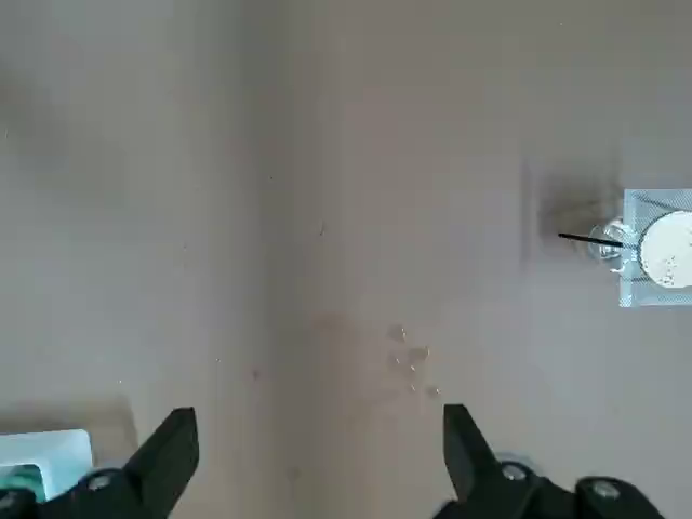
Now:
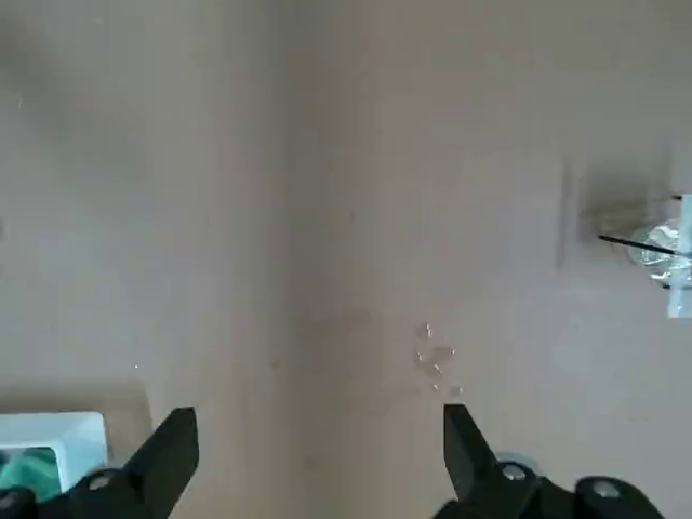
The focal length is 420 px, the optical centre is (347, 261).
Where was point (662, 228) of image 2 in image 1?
[615, 224]
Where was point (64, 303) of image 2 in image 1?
[48, 322]
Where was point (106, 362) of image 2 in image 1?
[91, 379]
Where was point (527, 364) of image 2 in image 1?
[499, 362]
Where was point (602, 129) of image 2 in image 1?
[554, 134]
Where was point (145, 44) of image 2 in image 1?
[120, 72]
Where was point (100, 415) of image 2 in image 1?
[85, 433]
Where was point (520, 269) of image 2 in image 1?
[487, 270]
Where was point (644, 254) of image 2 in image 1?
[602, 249]
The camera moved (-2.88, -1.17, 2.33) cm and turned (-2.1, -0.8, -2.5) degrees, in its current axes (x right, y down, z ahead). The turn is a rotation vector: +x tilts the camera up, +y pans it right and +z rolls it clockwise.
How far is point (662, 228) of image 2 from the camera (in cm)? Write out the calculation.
Match in image 1: (615, 224)
Lens distortion: small
Without the rotation = (615, 224) rotated by (2.1, 0.8, 2.5) degrees = (626, 220)
Parallax in x = 626 - 662 = -36 px
Pixels from centre = 626 - 347 = 279 px
Depth = (focal length * move right - pixels from centre * move ahead) / parallax = (420 * (-2.88) - 279 * 2.33) / (-36) = (-1209.6 - 650.07) / (-36) = -1859.67 / (-36) = 51.7 cm
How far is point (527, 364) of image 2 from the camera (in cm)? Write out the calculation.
Match in image 1: (499, 362)
Lens distortion: small
Without the rotation = (499, 362) rotated by (2.1, 0.8, 2.5) degrees = (500, 353)
Parallax in x = 500 - 527 = -27 px
Pixels from centre = 500 - 347 = 153 px
Depth = (focal length * move right - pixels from centre * move ahead) / parallax = (420 * (-2.88) - 153 * 2.33) / (-27) = (-1209.6 - 356.49) / (-27) = -1566.09 / (-27) = 58.0 cm
